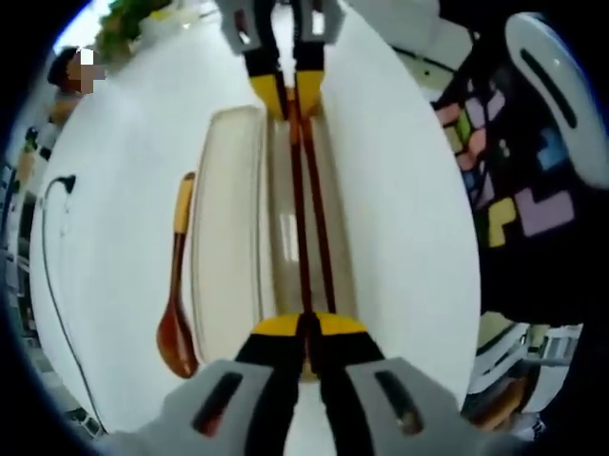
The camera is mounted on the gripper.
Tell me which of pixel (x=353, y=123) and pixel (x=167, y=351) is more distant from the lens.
pixel (x=353, y=123)

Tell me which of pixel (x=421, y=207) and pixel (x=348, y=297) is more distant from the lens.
pixel (x=421, y=207)

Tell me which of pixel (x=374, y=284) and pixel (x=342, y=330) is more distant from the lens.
pixel (x=374, y=284)

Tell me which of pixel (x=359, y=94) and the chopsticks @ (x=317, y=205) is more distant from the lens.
pixel (x=359, y=94)

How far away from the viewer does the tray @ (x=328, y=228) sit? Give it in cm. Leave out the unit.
14.7

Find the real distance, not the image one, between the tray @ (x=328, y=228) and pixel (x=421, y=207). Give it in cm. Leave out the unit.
8.7

